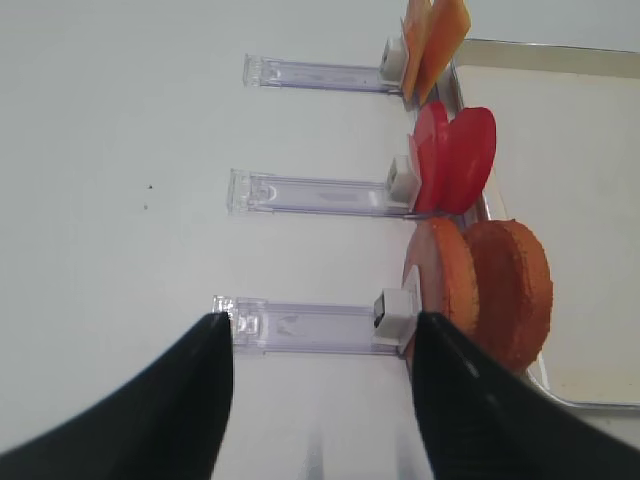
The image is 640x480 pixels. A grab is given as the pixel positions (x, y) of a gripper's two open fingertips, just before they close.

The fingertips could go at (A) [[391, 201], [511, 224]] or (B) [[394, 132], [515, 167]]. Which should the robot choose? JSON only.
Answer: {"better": "B", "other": "misses"}

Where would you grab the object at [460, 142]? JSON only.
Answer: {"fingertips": [[393, 139], [513, 164]]}

